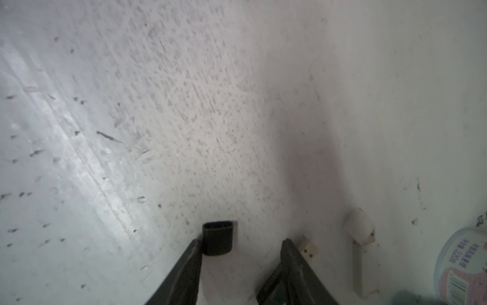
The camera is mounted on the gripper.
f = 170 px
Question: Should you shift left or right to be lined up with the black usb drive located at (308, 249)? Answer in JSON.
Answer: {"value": "right"}

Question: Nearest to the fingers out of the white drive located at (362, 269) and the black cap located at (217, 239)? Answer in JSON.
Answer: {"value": "black cap"}

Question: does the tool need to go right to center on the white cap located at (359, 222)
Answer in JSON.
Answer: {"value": true}

